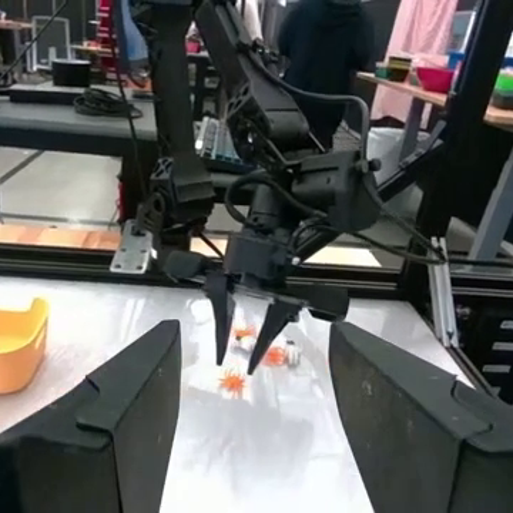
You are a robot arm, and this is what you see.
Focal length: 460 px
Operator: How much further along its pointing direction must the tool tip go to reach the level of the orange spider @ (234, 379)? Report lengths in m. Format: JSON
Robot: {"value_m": 0.325}
